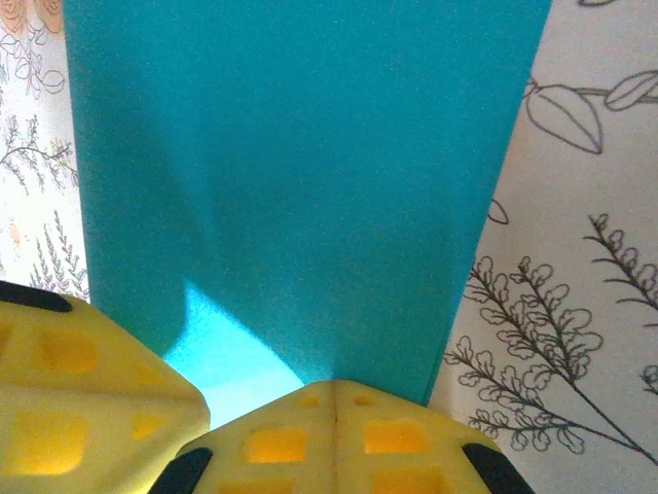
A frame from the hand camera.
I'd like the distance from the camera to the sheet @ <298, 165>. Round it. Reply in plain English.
The depth of the sheet @ <298, 165> is 8 centimetres.

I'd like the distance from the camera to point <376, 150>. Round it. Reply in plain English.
The depth of point <376, 150> is 7 centimetres.

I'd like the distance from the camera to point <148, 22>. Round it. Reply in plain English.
The depth of point <148, 22> is 10 centimetres.

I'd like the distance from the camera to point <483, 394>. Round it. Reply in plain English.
The depth of point <483, 394> is 7 centimetres.

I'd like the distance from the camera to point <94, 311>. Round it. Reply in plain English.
The depth of point <94, 311> is 9 centimetres.

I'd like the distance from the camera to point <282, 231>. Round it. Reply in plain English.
The depth of point <282, 231> is 9 centimetres.

